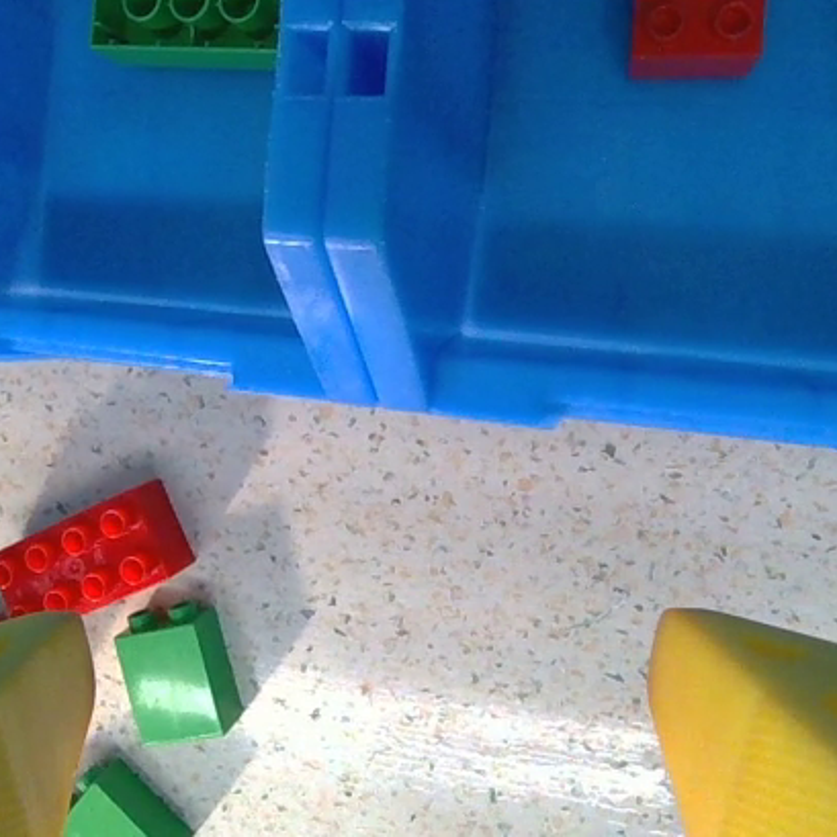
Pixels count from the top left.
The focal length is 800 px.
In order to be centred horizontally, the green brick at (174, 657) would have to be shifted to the right.
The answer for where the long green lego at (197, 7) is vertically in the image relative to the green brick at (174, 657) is up.
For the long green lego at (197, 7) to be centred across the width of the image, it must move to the right.
